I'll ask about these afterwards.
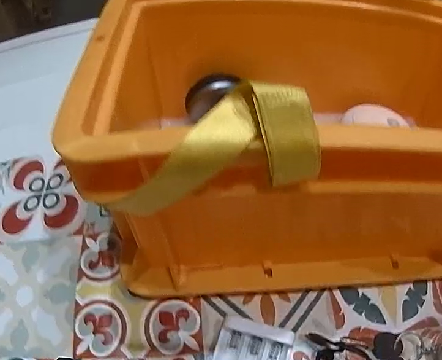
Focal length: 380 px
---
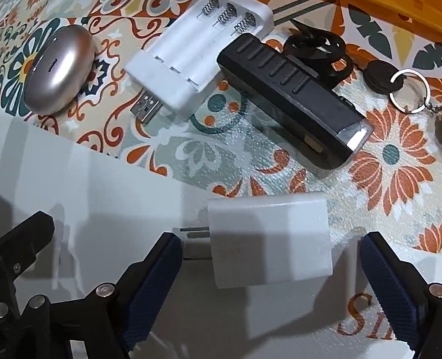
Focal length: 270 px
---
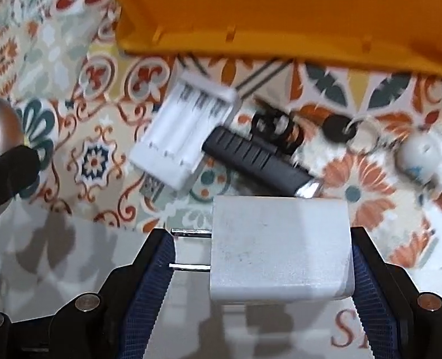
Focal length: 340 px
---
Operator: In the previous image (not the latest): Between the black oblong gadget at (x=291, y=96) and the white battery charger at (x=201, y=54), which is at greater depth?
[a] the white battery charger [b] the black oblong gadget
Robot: [a] the white battery charger
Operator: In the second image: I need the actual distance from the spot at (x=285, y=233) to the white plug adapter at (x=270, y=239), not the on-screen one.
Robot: 6 mm
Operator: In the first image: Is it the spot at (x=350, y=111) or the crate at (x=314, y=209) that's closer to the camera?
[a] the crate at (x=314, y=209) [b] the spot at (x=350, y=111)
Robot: [a] the crate at (x=314, y=209)
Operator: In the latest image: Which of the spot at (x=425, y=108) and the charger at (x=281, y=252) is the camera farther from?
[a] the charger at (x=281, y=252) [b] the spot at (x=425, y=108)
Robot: [b] the spot at (x=425, y=108)
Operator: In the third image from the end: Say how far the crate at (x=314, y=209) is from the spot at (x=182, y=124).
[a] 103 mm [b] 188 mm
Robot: [b] 188 mm
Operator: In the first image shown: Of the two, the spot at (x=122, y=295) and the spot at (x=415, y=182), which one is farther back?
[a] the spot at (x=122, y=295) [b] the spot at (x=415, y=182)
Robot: [a] the spot at (x=122, y=295)
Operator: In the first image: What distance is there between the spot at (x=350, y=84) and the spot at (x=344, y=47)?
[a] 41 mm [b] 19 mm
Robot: [a] 41 mm
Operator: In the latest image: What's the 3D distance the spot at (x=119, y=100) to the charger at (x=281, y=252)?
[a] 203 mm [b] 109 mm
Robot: [a] 203 mm
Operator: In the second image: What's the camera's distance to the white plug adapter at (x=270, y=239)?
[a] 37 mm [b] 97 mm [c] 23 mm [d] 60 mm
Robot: [b] 97 mm
